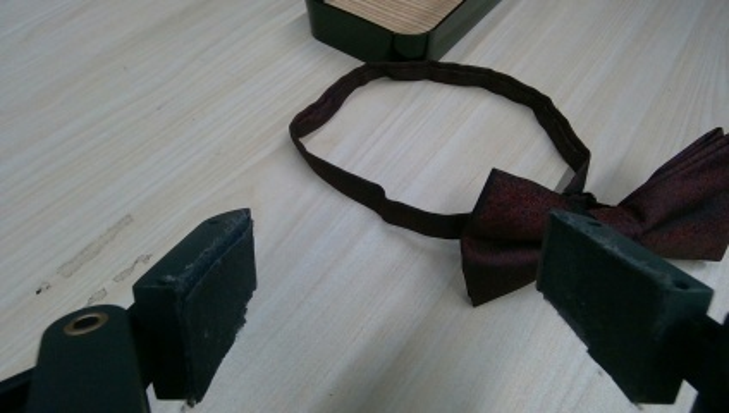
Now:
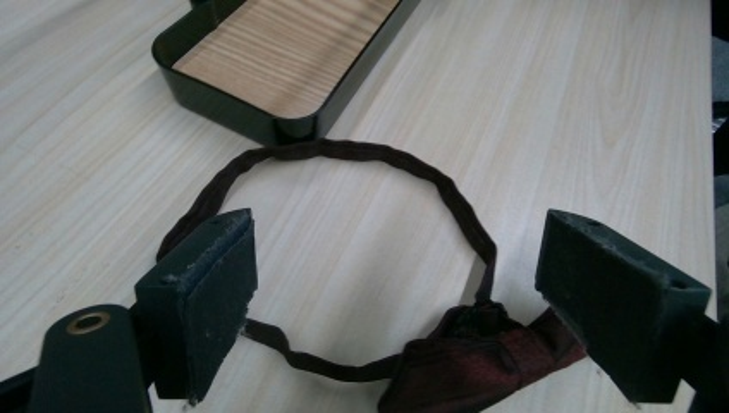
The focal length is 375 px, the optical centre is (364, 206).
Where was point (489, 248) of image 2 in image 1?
[581, 155]
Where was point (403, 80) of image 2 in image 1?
[508, 29]
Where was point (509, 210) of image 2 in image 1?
[608, 136]
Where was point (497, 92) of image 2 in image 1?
[605, 42]
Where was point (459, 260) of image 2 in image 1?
[551, 169]
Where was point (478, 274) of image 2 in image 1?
[568, 179]
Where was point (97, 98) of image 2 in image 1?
[256, 32]
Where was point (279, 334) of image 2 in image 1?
[379, 191]
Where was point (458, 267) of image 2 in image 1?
[549, 173]
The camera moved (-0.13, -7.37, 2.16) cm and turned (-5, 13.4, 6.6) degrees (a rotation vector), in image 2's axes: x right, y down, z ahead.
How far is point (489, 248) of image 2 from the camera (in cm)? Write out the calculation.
Same point in image 1: (581, 155)
Lens distortion: small
Without the rotation = (581, 155) rotated by (5, -13.4, -6.6) degrees = (471, 110)
Parallax in y = 110 - 248 = -138 px
Pixels from centre = 110 - 206 = -96 px
Depth = (focal length × move down - pixels from centre × move ahead) / parallax = (375 × (-7.37) - (-96) × 2.16) / (-138) = (-2763.75 - (-207.36)) / (-138) = -2556.39 / (-138) = 18.5 cm
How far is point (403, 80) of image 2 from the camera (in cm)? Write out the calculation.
Same point in image 1: (508, 29)
Lens distortion: small
Without the rotation = (508, 29) rotated by (5, -13.4, -6.6) degrees = (396, -12)
Parallax in y = -12 - 80 = -92 px
Pixels from centre = -12 - 206 = -218 px
Depth = (focal length × move down - pixels from centre × move ahead) / parallax = (375 × (-7.37) - (-218) × 2.16) / (-92) = (-2763.75 - (-470.88)) / (-92) = -2292.87 / (-92) = 24.9 cm
